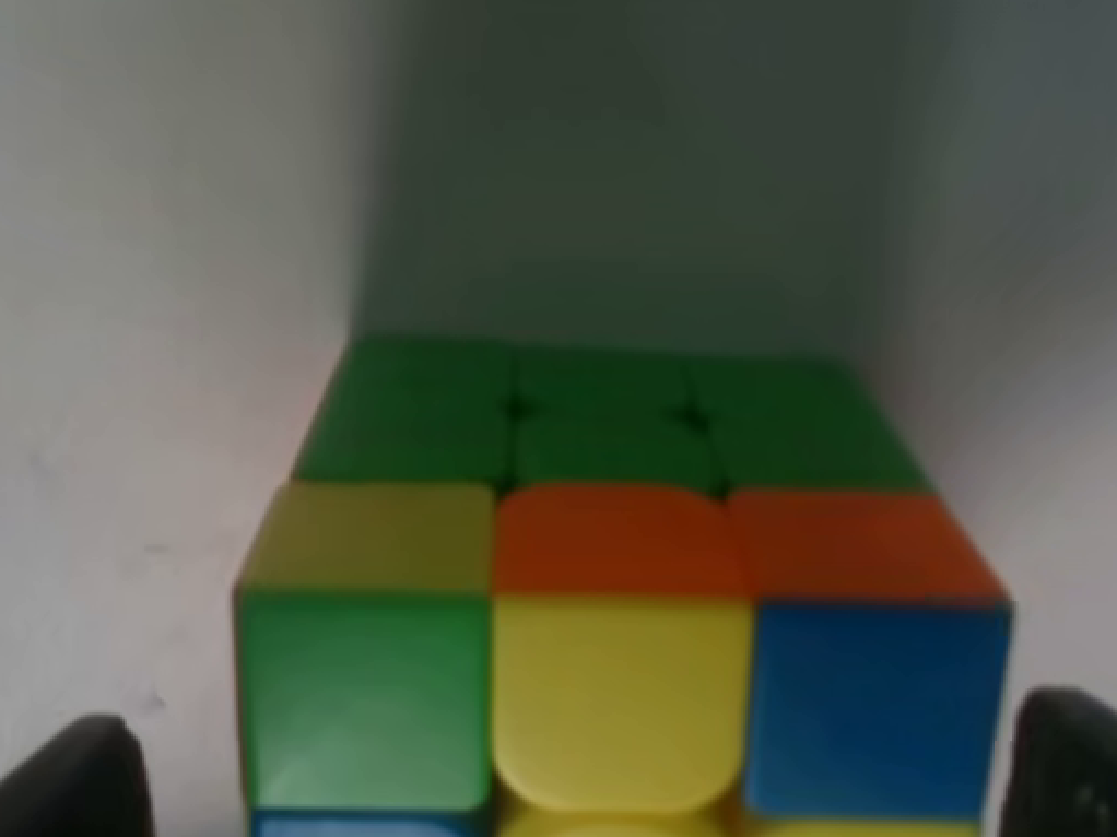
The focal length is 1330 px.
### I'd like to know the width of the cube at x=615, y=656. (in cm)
2.0 centimetres.

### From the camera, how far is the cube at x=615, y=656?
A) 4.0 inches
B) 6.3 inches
A) 4.0 inches

